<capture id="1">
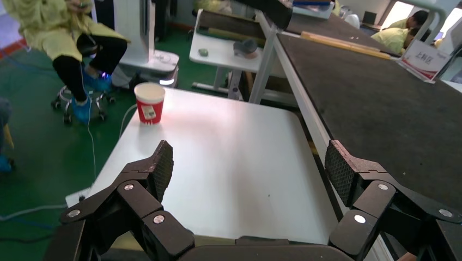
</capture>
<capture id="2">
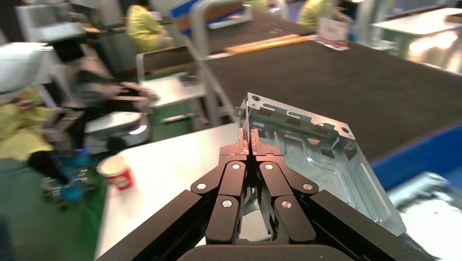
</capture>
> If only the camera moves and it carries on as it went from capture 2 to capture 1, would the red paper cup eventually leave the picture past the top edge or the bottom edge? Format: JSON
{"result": "the top edge"}
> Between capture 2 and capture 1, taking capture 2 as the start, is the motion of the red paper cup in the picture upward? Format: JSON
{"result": "yes"}
